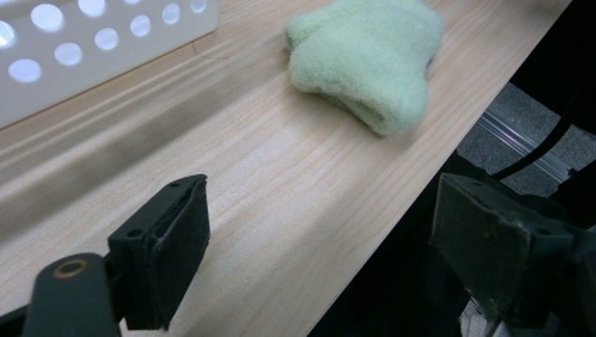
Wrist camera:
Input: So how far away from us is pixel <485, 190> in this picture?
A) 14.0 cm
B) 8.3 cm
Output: B
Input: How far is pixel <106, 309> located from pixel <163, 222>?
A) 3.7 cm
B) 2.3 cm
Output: B
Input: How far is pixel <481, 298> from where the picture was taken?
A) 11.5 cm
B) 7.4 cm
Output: B
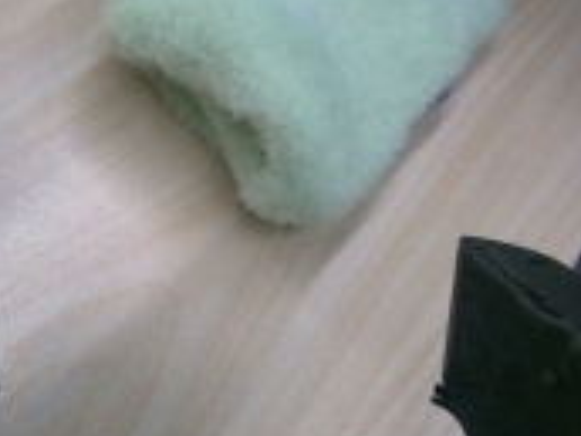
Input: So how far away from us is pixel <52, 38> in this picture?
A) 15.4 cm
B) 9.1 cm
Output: A
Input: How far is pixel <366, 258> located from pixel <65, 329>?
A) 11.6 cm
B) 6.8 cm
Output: B
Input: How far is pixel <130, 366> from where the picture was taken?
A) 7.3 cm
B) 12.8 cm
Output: B
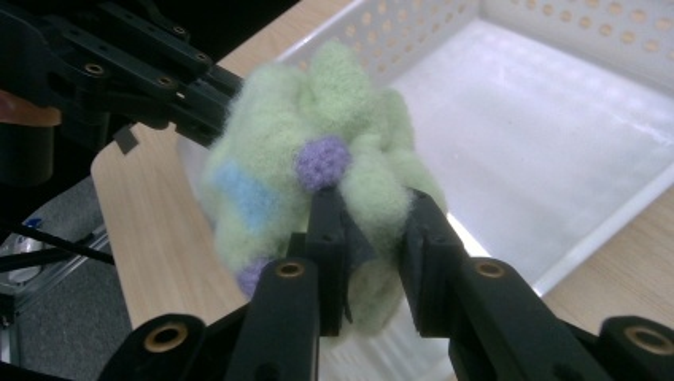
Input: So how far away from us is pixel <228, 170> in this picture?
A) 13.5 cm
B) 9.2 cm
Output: B
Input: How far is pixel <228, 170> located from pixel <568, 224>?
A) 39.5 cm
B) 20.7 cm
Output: B
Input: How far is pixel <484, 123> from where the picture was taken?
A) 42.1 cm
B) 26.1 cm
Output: B
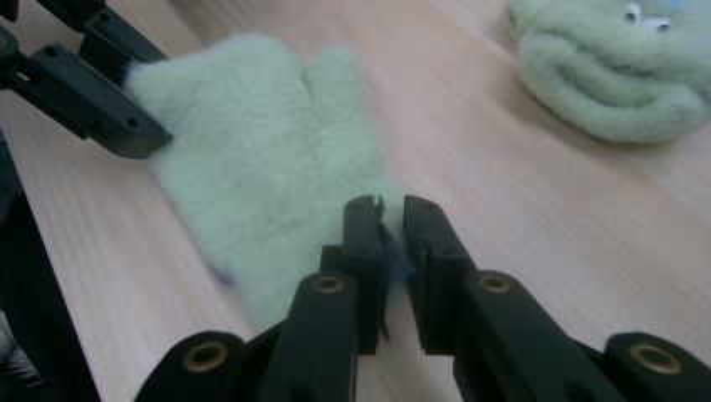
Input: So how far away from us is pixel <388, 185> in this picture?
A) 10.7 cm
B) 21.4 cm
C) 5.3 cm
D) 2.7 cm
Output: A
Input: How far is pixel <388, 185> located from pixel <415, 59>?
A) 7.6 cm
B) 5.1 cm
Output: A
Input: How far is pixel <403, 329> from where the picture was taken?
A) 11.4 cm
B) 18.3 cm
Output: A
